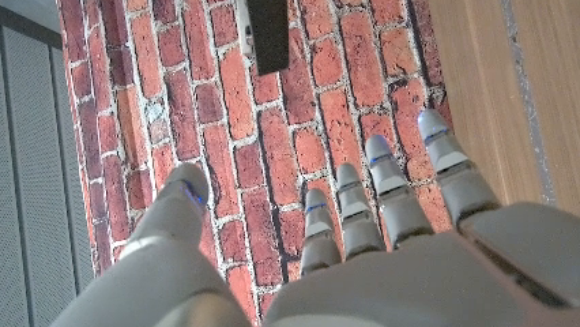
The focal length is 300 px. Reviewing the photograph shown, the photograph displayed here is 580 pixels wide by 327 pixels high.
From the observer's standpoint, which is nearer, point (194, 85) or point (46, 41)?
point (194, 85)

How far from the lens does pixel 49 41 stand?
4.872 ft

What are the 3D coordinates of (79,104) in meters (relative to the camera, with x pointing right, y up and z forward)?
(-0.521, 0.133, 0.790)

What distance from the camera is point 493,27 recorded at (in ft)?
1.093

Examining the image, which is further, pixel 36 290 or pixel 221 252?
pixel 36 290

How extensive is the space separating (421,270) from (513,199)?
37.0cm

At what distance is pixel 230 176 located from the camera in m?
0.652

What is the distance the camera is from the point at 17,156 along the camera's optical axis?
1.268 metres

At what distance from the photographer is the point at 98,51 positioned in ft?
2.520

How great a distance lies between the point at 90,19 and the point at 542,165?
0.942 meters

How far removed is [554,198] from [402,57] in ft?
1.238

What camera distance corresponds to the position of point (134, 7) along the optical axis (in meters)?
0.758

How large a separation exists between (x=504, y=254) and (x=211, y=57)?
2.301ft

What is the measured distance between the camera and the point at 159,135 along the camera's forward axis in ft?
2.332

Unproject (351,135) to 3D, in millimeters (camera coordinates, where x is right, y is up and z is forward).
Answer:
(123, 49, 590)

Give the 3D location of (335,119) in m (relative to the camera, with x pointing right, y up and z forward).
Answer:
(0.092, 0.079, 0.602)

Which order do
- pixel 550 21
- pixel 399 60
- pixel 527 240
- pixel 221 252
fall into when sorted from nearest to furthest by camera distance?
1. pixel 527 240
2. pixel 550 21
3. pixel 399 60
4. pixel 221 252

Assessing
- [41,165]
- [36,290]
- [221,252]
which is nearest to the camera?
[221,252]

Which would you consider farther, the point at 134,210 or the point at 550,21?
the point at 134,210

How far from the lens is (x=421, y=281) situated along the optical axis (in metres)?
0.061

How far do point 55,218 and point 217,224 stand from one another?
1112 mm

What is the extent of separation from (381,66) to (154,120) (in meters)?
0.511

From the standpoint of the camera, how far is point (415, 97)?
56.5 cm
